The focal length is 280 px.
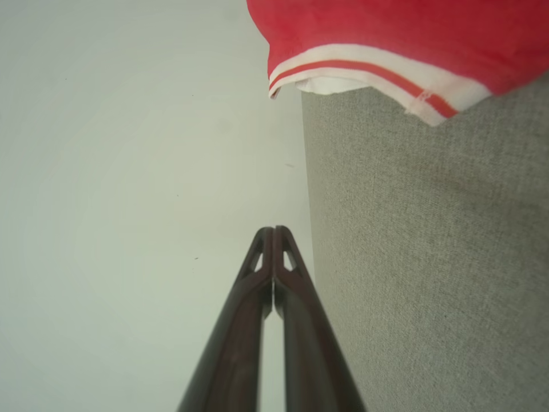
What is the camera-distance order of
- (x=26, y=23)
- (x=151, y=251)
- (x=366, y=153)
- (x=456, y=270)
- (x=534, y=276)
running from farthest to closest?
(x=151, y=251) → (x=26, y=23) → (x=366, y=153) → (x=456, y=270) → (x=534, y=276)

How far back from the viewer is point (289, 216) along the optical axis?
583 mm

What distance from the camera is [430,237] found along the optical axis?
0.135m

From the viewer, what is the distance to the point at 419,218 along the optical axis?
14.4 cm

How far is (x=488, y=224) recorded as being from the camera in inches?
4.05

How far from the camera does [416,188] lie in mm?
145

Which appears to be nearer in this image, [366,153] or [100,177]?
[366,153]

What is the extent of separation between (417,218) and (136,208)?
1.637 feet

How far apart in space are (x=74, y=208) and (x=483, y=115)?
0.597m

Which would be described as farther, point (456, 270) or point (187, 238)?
point (187, 238)

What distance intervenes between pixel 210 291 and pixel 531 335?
58.8cm

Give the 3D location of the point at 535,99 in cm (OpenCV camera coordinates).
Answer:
(8.1, -3.3, 8.5)

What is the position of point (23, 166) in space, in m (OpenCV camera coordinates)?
(-0.420, -0.067, 0.480)

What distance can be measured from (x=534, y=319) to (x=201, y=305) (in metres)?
0.616

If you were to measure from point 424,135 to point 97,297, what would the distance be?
64.8cm

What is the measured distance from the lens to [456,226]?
119mm

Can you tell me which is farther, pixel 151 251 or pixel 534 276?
pixel 151 251

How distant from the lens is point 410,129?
0.147 meters

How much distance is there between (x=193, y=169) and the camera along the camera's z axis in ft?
1.690

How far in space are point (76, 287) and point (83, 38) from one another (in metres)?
0.439

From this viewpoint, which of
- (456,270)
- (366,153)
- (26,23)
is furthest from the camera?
(26,23)

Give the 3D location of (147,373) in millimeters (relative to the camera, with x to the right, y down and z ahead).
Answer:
(-308, 404, 654)

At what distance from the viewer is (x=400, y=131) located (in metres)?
0.156
